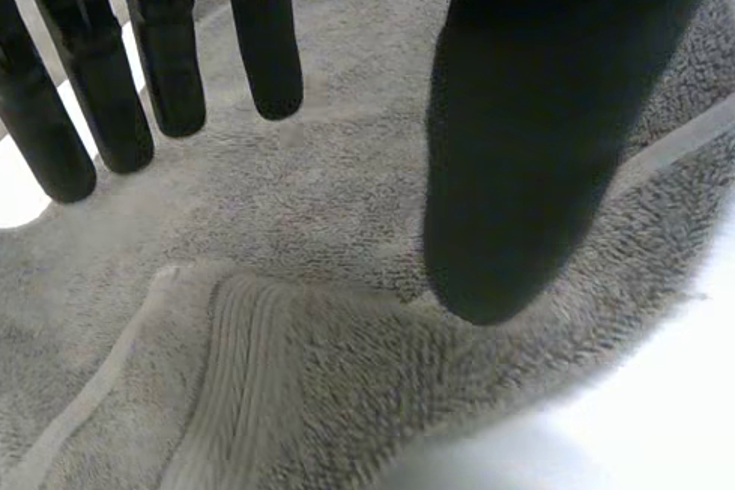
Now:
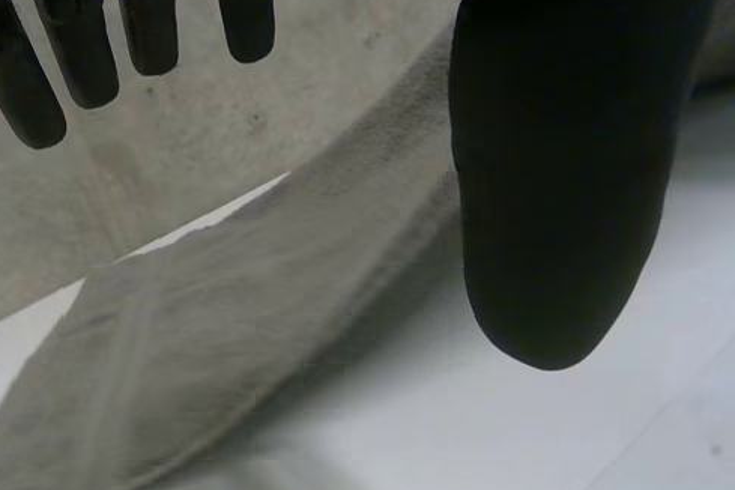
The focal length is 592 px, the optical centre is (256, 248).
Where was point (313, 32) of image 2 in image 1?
out of view
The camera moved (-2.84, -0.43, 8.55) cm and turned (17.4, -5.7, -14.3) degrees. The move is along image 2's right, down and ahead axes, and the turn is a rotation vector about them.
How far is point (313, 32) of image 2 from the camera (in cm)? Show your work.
Same point in image 1: out of view, so can't triangulate
Estimated depth ≈ 73.9 cm
